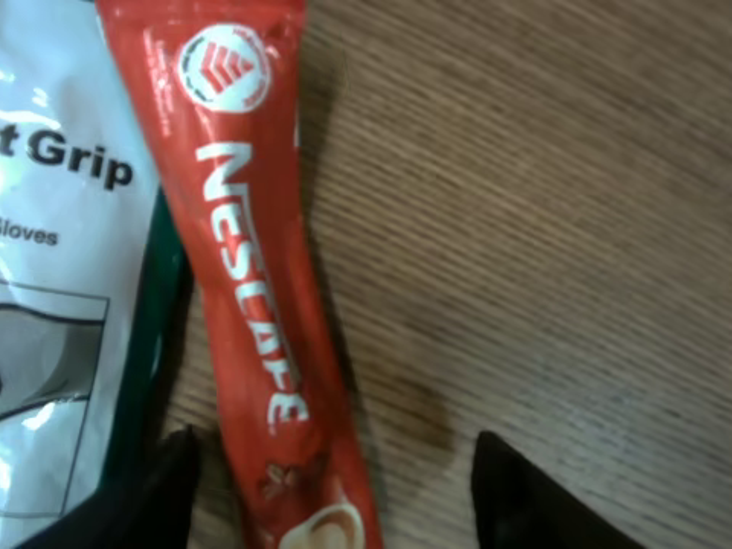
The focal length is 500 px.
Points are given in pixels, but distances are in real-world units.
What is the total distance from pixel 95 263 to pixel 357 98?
58 millimetres

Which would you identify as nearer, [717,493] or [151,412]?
[151,412]

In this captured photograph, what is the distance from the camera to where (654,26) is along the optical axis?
109 mm

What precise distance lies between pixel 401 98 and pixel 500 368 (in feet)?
0.197

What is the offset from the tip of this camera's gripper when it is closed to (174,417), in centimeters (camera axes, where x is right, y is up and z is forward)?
(-3.2, 0.6, 0.2)

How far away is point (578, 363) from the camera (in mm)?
110

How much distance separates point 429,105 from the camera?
0.102 m

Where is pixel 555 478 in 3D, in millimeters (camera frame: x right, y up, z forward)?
(41, -44, 110)

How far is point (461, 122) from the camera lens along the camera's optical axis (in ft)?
0.338

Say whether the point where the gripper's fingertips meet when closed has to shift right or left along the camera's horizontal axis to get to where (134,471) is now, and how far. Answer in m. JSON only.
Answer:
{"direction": "left", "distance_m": 0.028}

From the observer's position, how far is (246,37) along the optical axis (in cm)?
7.8

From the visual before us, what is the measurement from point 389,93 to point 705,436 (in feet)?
0.339

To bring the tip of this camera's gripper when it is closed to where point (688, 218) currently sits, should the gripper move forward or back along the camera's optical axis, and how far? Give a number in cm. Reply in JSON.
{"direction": "forward", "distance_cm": 1.8}

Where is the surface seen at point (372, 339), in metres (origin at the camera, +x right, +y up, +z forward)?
(0.001, -0.013, 0.102)

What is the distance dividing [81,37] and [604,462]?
0.437 ft

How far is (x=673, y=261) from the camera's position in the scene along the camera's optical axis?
0.112 metres

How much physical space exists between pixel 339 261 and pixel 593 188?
5.7cm

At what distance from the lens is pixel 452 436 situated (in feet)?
0.348

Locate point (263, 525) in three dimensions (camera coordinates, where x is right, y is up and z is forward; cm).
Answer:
(-1.8, -4.4, 8.5)

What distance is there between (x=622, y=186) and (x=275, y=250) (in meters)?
0.077

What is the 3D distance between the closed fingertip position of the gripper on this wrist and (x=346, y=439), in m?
0.005

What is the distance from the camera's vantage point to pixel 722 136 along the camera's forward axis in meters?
0.113

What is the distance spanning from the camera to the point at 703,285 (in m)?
0.114

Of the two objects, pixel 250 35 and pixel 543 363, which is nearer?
pixel 250 35
